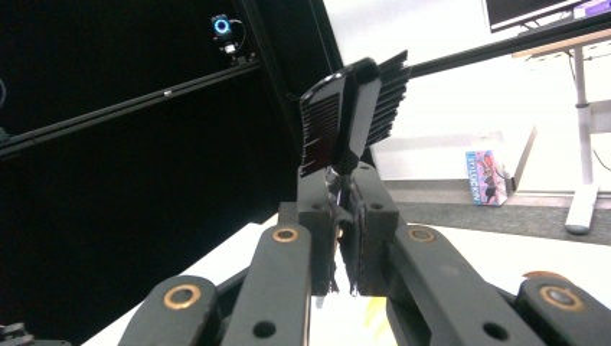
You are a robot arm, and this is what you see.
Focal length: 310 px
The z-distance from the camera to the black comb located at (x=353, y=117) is 0.076 metres.
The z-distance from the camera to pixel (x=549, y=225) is 1.294 metres.
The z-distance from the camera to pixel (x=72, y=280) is 1.038 metres.
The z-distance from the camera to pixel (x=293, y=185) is 1.702 metres.
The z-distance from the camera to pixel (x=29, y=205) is 0.960 metres.
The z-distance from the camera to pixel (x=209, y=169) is 1.378 metres.
